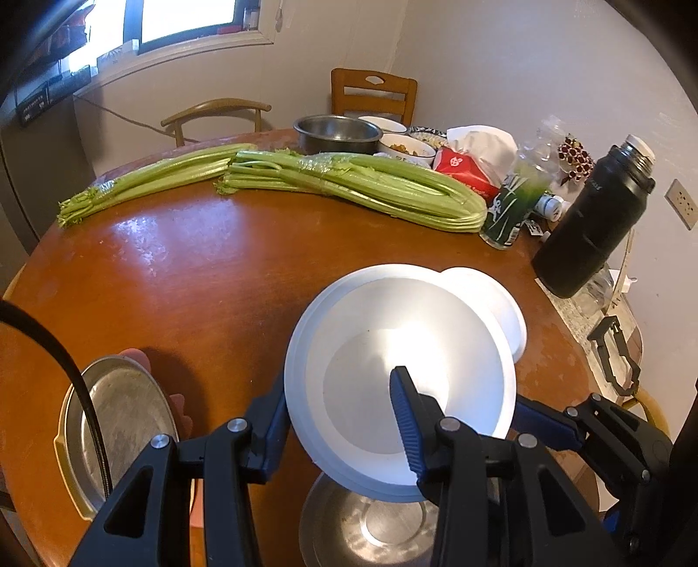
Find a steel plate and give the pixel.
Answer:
(118, 432)

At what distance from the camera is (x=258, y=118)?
0.905 metres

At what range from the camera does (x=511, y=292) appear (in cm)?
32.4

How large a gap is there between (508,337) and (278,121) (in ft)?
4.310

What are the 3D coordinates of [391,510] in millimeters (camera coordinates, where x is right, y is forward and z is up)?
(36, 162, -163)

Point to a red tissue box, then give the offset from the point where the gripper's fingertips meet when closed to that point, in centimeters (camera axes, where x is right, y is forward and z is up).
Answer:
(469, 170), offset (20.5, 23.8, 25.5)

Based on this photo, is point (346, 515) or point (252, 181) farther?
point (252, 181)

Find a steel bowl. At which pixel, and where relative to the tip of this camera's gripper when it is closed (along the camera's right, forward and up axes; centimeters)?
(362, 532), offset (1.3, 1.8, -14.0)

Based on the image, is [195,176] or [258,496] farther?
[195,176]

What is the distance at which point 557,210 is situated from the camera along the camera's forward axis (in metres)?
0.408

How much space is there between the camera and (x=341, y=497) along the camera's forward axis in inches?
6.31

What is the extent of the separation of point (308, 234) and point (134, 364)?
245 millimetres

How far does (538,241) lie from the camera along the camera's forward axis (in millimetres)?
424

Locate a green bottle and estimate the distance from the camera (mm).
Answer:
[515,205], 309 mm

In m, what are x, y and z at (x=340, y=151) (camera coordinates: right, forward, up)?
(-0.009, 0.396, 0.255)

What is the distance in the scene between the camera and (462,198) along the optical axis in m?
0.331

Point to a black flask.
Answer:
(598, 223)

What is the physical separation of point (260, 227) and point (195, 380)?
0.205 metres

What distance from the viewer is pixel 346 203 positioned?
37.3 cm

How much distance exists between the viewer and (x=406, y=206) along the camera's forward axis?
340 millimetres

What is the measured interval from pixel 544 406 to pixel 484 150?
0.429 m

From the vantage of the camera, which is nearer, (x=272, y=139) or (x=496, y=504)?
(x=496, y=504)

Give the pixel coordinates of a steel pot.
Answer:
(338, 133)
